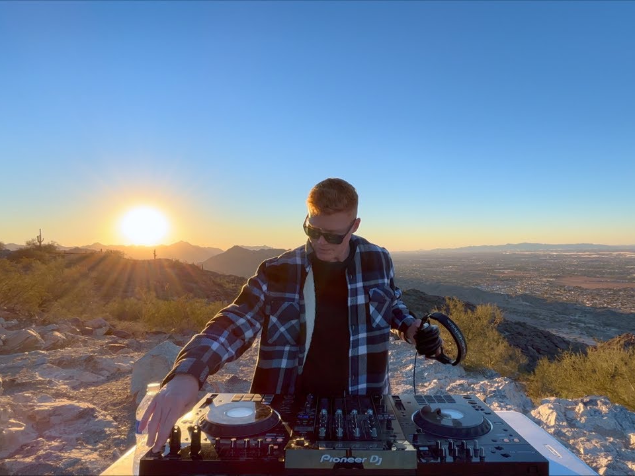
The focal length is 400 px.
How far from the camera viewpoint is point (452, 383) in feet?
26.5

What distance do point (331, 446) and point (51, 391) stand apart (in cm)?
592

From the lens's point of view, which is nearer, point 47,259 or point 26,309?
point 26,309

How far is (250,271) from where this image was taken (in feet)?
177

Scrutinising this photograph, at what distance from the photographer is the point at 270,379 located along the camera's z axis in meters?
2.60

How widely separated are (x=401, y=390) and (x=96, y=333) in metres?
7.69

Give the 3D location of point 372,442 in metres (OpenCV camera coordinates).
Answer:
(0.18, 0.67, 1.31)

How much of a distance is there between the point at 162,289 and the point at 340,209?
25763 millimetres

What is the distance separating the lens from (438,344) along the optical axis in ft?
7.41

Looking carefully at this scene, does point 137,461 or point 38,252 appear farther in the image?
point 38,252

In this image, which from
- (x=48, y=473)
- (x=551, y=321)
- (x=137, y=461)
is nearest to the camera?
(x=137, y=461)

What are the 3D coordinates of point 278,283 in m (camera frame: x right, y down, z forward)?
(-0.24, 0.29, 2.63)

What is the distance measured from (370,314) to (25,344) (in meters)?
7.68

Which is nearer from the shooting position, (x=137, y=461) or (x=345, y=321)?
(x=137, y=461)

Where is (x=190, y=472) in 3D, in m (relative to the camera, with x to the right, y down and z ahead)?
(-0.38, 0.71, 1.26)

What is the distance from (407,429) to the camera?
1451mm

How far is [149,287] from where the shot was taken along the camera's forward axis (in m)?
25.6

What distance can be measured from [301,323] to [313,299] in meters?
0.19

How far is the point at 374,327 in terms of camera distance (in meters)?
2.71

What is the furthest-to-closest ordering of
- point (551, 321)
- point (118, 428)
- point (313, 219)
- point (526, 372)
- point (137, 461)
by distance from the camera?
1. point (551, 321)
2. point (526, 372)
3. point (118, 428)
4. point (313, 219)
5. point (137, 461)

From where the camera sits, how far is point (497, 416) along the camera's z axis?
1.56 meters

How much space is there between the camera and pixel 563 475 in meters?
1.23

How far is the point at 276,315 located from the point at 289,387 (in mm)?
459
